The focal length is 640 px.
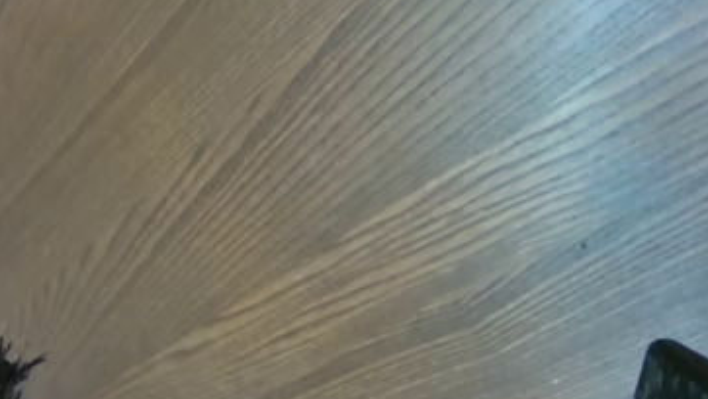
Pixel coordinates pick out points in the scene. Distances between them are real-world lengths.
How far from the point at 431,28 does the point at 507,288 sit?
167mm

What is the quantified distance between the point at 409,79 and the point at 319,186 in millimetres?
103

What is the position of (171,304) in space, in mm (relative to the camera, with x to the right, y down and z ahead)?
(-158, 90, 554)

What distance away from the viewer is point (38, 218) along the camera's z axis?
624mm

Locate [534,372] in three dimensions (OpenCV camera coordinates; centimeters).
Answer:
(11.1, 10.5, 40.5)

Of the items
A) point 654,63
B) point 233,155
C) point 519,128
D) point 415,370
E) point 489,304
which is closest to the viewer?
point 654,63

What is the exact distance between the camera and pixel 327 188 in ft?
1.471

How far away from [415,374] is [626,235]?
17.2 centimetres

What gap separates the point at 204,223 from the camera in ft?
1.684

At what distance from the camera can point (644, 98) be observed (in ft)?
1.108

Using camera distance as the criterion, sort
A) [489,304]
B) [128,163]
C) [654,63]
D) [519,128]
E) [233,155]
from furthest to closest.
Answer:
[128,163]
[233,155]
[489,304]
[519,128]
[654,63]

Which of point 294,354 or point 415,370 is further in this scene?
point 294,354

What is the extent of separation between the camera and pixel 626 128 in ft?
1.134

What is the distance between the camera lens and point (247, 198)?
485 mm

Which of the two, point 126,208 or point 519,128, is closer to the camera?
point 519,128

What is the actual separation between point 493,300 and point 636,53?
170 mm

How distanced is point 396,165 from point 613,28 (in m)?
0.154

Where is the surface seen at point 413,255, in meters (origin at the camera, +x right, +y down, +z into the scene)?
(0.039, 0.036, 0.427)

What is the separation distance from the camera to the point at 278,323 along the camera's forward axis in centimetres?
49.8

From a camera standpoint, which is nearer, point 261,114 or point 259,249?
point 261,114

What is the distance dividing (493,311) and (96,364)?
411 mm

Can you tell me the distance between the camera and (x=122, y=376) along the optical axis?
0.609 metres

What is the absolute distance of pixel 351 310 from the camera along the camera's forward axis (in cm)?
46.2
